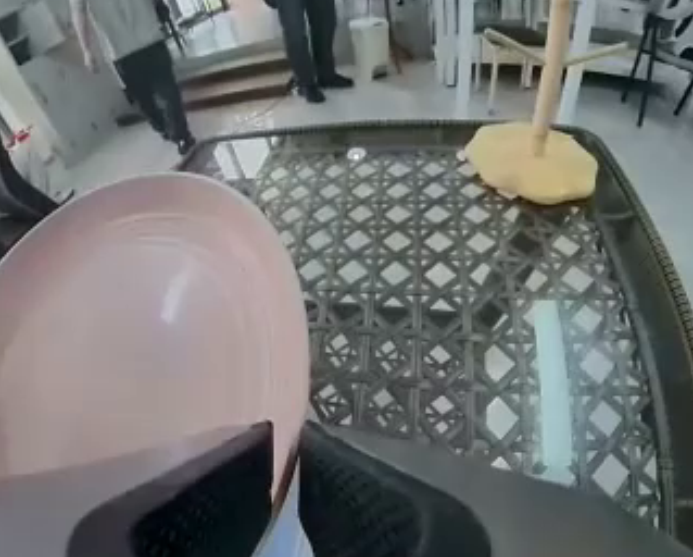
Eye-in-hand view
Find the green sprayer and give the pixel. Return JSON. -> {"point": null}
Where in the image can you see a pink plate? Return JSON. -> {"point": [129, 338]}
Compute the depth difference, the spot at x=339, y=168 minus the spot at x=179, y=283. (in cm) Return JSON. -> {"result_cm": 25.5}
